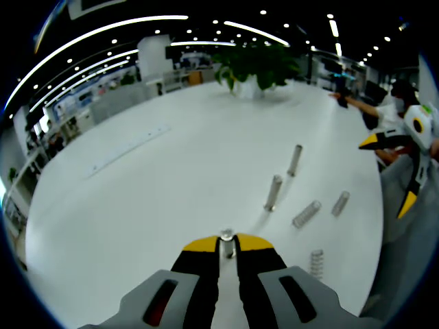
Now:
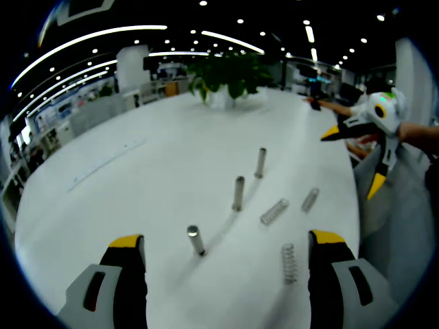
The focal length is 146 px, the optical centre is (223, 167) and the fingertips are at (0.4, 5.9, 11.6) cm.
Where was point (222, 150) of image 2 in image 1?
[252, 143]
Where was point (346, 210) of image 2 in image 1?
[373, 217]
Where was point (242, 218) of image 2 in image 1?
[274, 219]
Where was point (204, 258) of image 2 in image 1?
[231, 260]
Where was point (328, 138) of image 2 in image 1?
[366, 146]
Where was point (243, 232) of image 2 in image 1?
[275, 234]
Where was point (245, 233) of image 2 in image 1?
[277, 235]
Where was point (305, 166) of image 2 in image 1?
[335, 167]
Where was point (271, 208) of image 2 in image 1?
[303, 210]
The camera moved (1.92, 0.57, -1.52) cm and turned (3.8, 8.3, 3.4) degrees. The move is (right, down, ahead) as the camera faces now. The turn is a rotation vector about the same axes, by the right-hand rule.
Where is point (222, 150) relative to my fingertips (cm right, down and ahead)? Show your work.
Match in image 1: (252, 143)
Lens distortion: small
With the camera's turn undone = (252, 143) rotated by (-3.8, -8.3, -3.4) degrees = (229, 152)
Shift in x = 229 − 222 = 7 px, too small to triangulate
Estimated depth ≈ 34.2 cm
Right of the camera = (x − centre x) × depth ÷ focal length = (222 − 223) × 34.2 ÷ 146 = -0.2 cm
Down from the camera = (y − centre y) × depth ÷ focal length = (150 − 167) × 34.2 ÷ 146 = -4.0 cm
From the fingertips = (right, down, depth) − fingertips = (-0.2, -4.0, 34.2) − (0.4, 5.9, 11.6) = (-0.6, -9.9, 22.6) cm
If I closed now, would that point be between the fingertips? no
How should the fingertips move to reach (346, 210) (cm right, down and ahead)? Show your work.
Match in image 1: (373, 217)
Lens distortion: too large to triangulate
Estimated depth ≈ 18.9 cm
Right of the camera ≈ 22.3 cm
Down from the camera ≈ 7.7 cm
From the fingertips = (right, down, depth) − fingertips = (22.3, 7.7, 18.9) − (0.4, 5.9, 11.6) = (21.9, 1.8, 7.3) cm
If I closed now, would that point be between the fingertips? no
